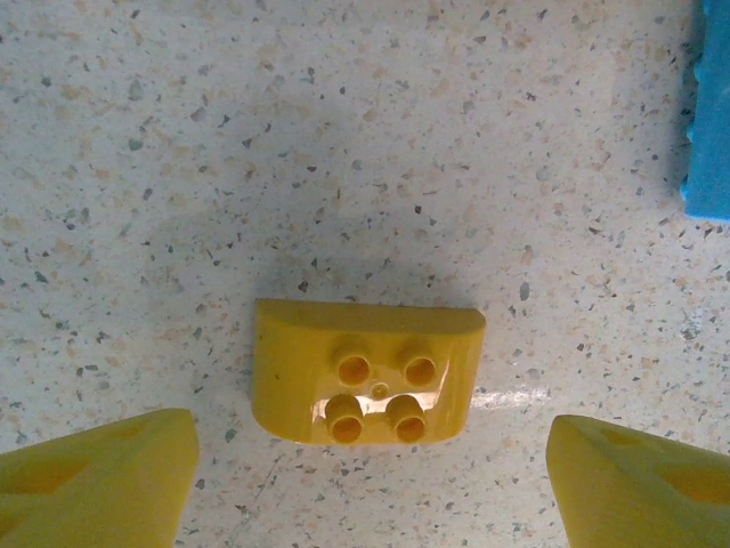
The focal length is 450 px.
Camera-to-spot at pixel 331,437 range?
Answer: Approx. 11.1 centimeters.
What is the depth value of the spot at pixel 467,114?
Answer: Approx. 11.3 centimeters.
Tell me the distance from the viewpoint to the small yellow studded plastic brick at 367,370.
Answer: Approx. 10.8 centimeters.
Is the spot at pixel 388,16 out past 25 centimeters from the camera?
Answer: No.
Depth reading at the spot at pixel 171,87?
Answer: Approx. 10.0 centimeters.
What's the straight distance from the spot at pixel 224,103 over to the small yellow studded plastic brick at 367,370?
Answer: Approx. 7.1 centimeters.
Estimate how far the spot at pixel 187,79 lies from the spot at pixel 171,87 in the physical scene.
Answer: Approx. 0.4 centimeters.
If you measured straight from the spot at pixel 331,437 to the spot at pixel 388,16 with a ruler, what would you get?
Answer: Approx. 10.2 centimeters.
